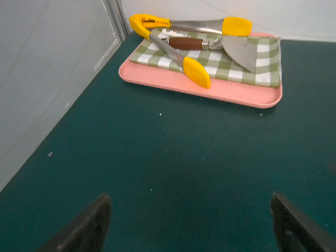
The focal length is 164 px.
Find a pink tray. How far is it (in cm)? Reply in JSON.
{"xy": [213, 92], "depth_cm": 27.7}
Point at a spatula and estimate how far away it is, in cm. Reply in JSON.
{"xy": [237, 49], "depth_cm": 33.0}
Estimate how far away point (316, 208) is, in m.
0.176
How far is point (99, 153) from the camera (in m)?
0.233
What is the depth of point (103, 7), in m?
0.392
